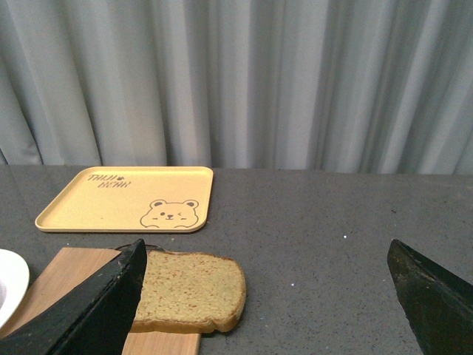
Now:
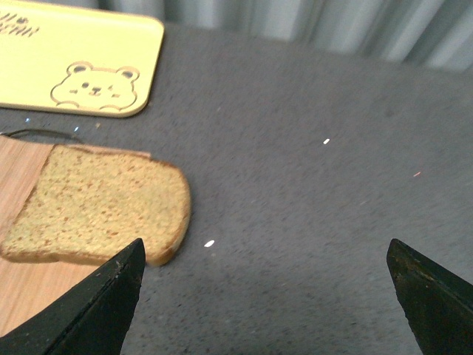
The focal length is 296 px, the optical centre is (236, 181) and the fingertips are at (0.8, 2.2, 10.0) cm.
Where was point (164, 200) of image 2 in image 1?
[227, 282]
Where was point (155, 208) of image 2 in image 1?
[221, 288]
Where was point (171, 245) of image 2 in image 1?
[235, 313]
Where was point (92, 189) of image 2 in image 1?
[176, 278]
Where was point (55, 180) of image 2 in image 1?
[151, 273]
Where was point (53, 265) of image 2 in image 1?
[151, 333]
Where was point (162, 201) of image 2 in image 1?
[226, 283]
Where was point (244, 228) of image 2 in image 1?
[288, 305]
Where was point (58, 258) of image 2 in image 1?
[156, 325]
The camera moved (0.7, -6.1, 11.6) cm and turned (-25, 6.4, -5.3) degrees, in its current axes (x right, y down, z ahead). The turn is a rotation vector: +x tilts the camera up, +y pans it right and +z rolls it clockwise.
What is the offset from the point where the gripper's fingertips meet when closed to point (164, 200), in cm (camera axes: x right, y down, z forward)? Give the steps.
In image 1: (227, 282)
Lens distortion: small
With the camera's turn undone = (227, 282) rotated by (25, -6.4, 5.3) degrees = (191, 147)
Parallax in y = 147 - 200 = -53 px
Pixels from centre = 147 - 181 = -34 px
Depth = (focal length × move down - pixels from centre × move ahead) / parallax = (296 × (-6.1) - (-34) × 11.6) / (-53) = (-1805.6 - (-394.4)) / (-53) = -1411.2 / (-53) = 26.6 cm
Right of the camera = (x - centre x) × depth / focal length = (164 - 236) × 26.6 / 296 = -6.5 cm
Down from the camera = (y - centre y) × depth / focal length = (200 - 181) × 26.6 / 296 = 1.7 cm
Offset = (right, down, depth) - fingertips = (-6.5, 1.7, 26.6) - (0.8, 2.2, 10.0) = (-7.3, -0.5, 16.6) cm
If I closed now, would that point be between the fingertips? no
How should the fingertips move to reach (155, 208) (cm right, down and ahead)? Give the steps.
In image 1: (221, 288)
Lens distortion: small
With the camera's turn undone = (221, 288) rotated by (25, -6.4, 5.3) degrees = (185, 152)
Parallax in y = 152 - 208 = -56 px
Pixels from centre = 152 - 181 = -29 px
Depth = (focal length × move down - pixels from centre × move ahead) / parallax = (296 × (-6.1) - (-29) × 11.6) / (-56) = (-1805.6 - (-336.4)) / (-56) = -1469.2 / (-56) = 26.2 cm
Right of the camera = (x - centre x) × depth / focal length = (155 - 236) × 26.2 / 296 = -7.2 cm
Down from the camera = (y - centre y) × depth / focal length = (208 - 181) × 26.2 / 296 = 2.4 cm
Offset = (right, down, depth) - fingertips = (-7.2, 2.4, 26.2) - (0.8, 2.2, 10.0) = (-8.0, 0.2, 16.2) cm
If I closed now, would that point be between the fingertips? no
